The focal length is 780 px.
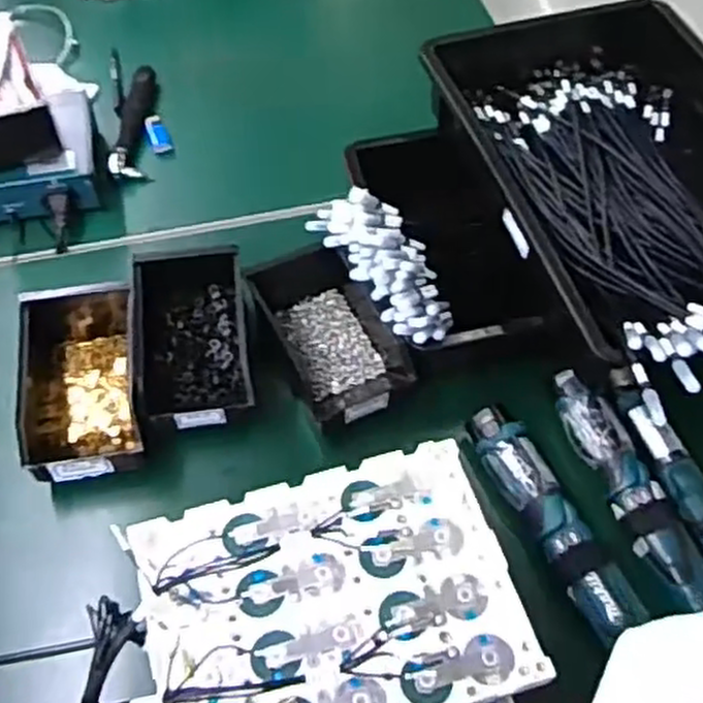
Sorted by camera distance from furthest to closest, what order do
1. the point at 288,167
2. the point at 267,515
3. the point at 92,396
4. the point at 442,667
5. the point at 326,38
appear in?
the point at 326,38 → the point at 288,167 → the point at 92,396 → the point at 267,515 → the point at 442,667

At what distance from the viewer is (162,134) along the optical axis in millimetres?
989

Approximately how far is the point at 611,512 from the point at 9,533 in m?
0.52

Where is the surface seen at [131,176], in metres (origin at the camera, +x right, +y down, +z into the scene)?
(-0.259, -0.206, 0.937)

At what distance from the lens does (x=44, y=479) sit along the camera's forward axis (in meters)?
0.69

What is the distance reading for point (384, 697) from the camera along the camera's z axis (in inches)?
18.56

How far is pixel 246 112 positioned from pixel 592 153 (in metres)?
0.46

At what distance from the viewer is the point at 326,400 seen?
758mm

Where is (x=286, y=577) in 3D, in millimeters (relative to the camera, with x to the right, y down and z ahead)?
(-43, 150, 514)

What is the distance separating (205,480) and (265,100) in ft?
1.82

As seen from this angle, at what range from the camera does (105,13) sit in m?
1.16

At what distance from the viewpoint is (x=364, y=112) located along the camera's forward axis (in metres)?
1.06

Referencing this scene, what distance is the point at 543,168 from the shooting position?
0.80m

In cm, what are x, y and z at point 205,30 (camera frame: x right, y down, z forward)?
(-20.8, -45.8, 114.2)

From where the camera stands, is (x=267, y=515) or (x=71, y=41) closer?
(x=267, y=515)

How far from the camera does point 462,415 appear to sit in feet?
2.46

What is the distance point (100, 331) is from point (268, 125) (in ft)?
1.28

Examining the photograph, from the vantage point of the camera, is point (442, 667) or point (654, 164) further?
point (654, 164)

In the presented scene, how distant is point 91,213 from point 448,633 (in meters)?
0.64

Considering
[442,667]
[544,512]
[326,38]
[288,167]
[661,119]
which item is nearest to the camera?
[442,667]

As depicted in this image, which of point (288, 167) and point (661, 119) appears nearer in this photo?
point (661, 119)

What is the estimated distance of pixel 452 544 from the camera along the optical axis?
0.53 m

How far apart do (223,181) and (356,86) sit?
0.832 ft
